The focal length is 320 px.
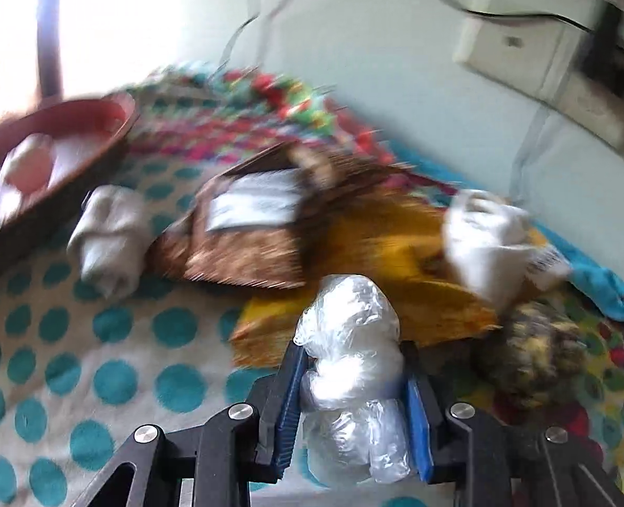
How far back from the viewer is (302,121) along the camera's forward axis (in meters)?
0.34

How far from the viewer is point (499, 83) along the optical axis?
0.24 metres

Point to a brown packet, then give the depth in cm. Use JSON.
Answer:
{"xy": [253, 232], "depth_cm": 12.5}

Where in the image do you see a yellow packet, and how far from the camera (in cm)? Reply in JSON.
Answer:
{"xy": [405, 300], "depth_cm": 13.1}

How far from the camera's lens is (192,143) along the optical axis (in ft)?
0.98

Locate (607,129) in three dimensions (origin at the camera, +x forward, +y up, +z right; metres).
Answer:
(0.180, 0.117, 0.255)

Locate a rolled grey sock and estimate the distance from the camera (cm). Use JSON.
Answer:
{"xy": [112, 243], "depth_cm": 15.1}

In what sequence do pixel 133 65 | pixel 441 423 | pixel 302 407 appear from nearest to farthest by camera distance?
pixel 441 423, pixel 302 407, pixel 133 65

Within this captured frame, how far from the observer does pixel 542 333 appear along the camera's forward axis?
113 mm

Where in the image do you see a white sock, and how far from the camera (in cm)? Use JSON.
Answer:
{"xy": [489, 243], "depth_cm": 13.6}

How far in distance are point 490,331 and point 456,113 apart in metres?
0.24

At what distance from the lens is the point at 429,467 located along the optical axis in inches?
2.39

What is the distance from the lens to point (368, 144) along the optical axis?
0.28m

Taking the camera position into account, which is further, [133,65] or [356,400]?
[133,65]

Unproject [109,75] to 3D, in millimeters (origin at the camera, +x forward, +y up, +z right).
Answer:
(729, 538, -628)

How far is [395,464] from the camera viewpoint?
0.08 metres

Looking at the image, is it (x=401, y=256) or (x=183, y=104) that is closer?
(x=401, y=256)

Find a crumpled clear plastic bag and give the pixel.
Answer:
(350, 368)

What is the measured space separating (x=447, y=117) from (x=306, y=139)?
14.9 cm

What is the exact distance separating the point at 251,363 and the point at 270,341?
0.050ft

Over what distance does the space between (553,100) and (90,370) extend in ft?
1.27

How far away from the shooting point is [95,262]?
0.14 m

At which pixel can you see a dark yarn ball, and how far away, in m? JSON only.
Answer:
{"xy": [531, 358], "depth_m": 0.111}
